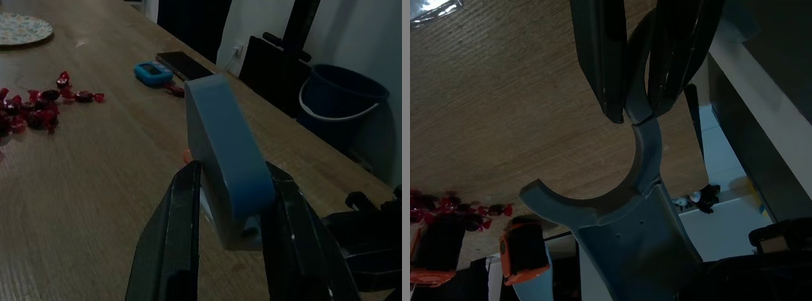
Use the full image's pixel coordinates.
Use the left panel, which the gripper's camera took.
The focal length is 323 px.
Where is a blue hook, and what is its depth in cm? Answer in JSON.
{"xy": [224, 157], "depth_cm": 8.2}
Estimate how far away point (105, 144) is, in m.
0.41
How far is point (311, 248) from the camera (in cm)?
6.9
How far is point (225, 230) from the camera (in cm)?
10.0
